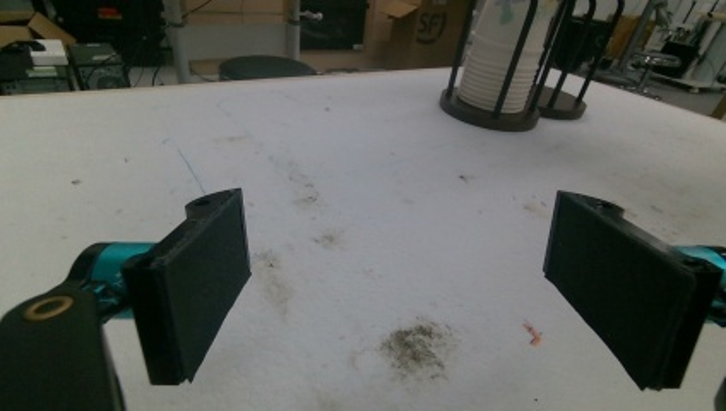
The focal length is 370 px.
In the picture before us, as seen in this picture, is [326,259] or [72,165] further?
[72,165]

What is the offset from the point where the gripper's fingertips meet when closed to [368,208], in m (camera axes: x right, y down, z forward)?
(-0.006, -0.006, 0.114)

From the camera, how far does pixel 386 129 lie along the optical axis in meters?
0.337

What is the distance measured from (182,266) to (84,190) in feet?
0.625

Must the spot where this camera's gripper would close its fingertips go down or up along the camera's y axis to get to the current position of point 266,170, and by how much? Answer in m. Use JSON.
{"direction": "up", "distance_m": 0.031}

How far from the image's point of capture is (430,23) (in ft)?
7.871

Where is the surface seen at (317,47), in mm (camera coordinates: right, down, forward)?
(-304, -1054, 2468)

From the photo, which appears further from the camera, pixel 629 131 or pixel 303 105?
pixel 629 131

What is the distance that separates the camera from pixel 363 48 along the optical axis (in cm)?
268.0

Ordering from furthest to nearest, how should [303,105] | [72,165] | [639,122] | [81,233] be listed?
[639,122] > [303,105] > [72,165] > [81,233]

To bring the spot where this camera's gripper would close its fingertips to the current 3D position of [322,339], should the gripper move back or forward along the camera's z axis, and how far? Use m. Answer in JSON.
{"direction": "forward", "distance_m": 0.033}

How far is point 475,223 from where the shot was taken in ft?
0.750

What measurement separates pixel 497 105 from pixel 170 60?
82.94 inches

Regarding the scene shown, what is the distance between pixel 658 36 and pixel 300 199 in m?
4.682

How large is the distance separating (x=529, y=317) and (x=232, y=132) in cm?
24.2

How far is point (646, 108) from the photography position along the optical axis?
52.0 centimetres

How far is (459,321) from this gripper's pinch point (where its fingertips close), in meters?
0.074

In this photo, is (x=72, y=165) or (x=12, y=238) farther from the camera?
(x=72, y=165)

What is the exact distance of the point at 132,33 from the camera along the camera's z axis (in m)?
2.007

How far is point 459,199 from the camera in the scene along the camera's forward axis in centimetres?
25.0

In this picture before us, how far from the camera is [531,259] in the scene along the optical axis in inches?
8.09

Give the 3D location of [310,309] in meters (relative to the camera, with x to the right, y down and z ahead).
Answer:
(-0.022, 0.044, 0.159)

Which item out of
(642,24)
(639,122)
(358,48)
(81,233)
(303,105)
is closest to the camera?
(81,233)

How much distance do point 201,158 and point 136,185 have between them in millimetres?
47

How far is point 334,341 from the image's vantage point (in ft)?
0.482

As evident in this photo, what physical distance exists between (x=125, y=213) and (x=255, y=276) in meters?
0.086

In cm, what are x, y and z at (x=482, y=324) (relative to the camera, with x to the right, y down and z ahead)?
(5.2, 5.2, 16.3)
